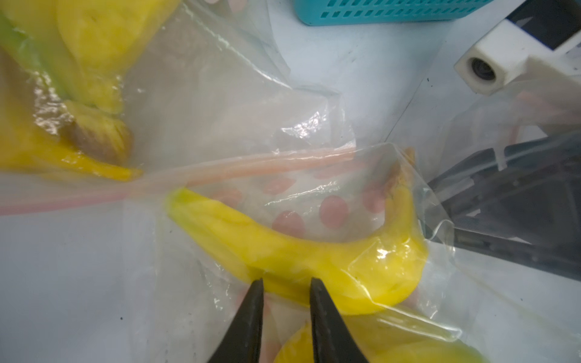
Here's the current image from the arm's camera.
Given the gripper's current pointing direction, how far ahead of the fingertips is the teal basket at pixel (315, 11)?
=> 14.0 cm
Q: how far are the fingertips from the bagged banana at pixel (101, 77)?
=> 13.7 cm
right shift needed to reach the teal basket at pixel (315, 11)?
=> yes
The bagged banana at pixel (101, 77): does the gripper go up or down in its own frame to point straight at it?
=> up
